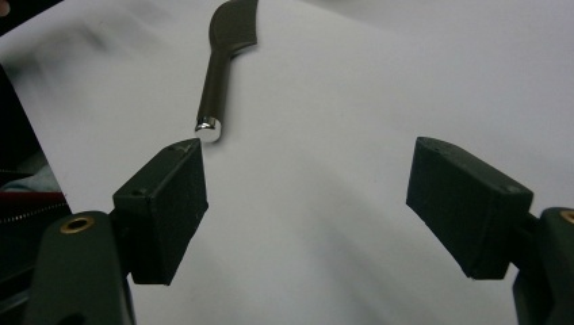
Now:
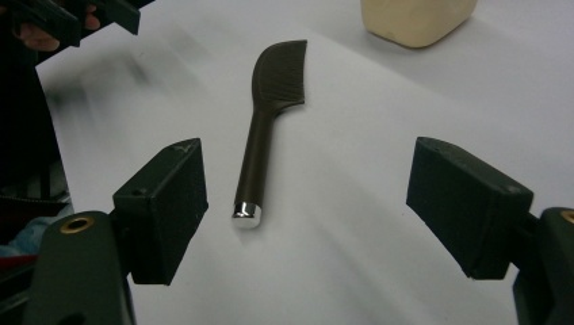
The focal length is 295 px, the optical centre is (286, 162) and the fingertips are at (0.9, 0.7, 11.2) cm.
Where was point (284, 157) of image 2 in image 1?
[241, 87]
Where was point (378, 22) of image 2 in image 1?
out of view
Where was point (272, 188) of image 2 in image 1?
[231, 110]
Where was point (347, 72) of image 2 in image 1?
[295, 17]
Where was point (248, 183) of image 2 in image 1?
[208, 101]
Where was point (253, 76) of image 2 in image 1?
[210, 27]
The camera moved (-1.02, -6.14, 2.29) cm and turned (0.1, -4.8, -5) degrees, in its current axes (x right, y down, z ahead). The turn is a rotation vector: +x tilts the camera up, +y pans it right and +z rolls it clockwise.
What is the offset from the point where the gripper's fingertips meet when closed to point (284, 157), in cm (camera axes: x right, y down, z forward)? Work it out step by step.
In image 1: (241, 87)
Lens distortion: small
Corrected for the turn = (241, 87) rotated by (-0.1, 4.8, 5) degrees = (273, 86)
Shift in y = 86 - 157 = -71 px
Pixels from centre = 86 - 162 = -76 px
Depth = (focal length × move down - pixels from centre × move ahead) / shift = (295 × (-6.14) - (-76) × 2.29) / (-71) = (-1811.3 - (-174.04)) / (-71) = -1637.26 / (-71) = 23.1 cm
Right of the camera = (x - centre x) × depth / focal length = (284 - 286) × 23.1 / 295 = -0.2 cm
Down from the camera = (y - centre y) × depth / focal length = (157 - 162) × 23.1 / 295 = -0.4 cm
From the fingertips = (right, down, depth) - fingertips = (-0.2, -0.4, 23.1) - (0.9, 0.7, 11.2) = (-1.1, -1.1, 11.9) cm
Between the fingers? no
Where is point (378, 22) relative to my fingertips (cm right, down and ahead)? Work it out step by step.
In image 1: out of view, so can't triangulate
Depth by eye ≈ 27.1 cm
Right of the camera = (x - centre x) × depth / focal length = (378 - 286) × 27.1 / 295 = 8.5 cm
Down from the camera = (y - centre y) × depth / focal length = (22 - 162) × 27.1 / 295 = -12.9 cm
From the fingertips = (right, down, depth) - fingertips = (8.5, -12.9, 27.1) - (0.9, 0.7, 11.2) = (7.6, -13.6, 15.9) cm
Between the fingers? no
